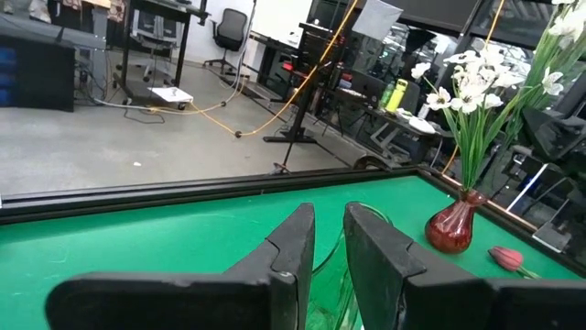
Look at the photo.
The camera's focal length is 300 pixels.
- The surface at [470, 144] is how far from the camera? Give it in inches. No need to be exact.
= 17
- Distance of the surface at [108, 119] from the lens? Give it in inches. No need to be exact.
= 87
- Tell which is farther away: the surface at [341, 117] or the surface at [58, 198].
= surface at [341, 117]
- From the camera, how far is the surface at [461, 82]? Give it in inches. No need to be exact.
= 15
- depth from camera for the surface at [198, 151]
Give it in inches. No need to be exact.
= 87
